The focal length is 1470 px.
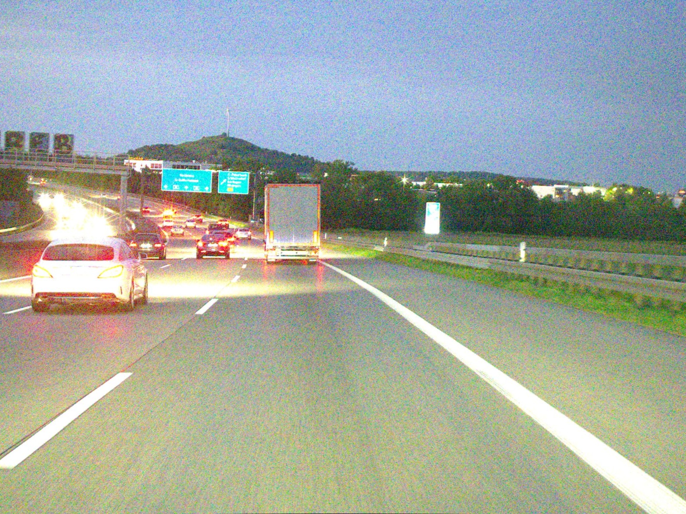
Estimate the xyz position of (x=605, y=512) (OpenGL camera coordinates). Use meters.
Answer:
(1.45, -1.40, -8.10)

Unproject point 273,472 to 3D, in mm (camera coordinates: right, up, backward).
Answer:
(-441, -1363, -9360)

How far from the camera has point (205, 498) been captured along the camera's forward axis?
8.37 meters

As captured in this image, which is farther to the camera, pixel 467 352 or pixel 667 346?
pixel 667 346

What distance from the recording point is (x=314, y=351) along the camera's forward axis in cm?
1867

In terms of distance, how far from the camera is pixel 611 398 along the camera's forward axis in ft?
44.6

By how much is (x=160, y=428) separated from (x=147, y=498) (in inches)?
113

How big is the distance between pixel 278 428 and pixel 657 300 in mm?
19416

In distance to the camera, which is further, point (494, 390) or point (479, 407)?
point (494, 390)

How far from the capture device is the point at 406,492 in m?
8.68

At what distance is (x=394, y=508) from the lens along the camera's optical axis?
8116mm

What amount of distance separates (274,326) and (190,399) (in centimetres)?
1040

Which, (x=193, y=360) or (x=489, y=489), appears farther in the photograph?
(x=193, y=360)

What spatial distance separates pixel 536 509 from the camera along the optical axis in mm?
8088

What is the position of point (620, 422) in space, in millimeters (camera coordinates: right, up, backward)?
(2214, -1314, -11746)

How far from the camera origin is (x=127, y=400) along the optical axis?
1310cm

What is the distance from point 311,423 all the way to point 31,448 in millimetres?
2417

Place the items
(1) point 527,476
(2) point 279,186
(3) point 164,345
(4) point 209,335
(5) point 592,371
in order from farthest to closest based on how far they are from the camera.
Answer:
(2) point 279,186
(4) point 209,335
(3) point 164,345
(5) point 592,371
(1) point 527,476

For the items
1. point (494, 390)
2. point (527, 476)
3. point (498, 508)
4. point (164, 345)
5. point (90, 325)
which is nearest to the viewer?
point (498, 508)

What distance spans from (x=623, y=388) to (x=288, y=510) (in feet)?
23.6

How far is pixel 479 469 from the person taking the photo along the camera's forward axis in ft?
30.9

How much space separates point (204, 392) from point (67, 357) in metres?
4.28

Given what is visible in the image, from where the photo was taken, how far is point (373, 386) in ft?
47.8
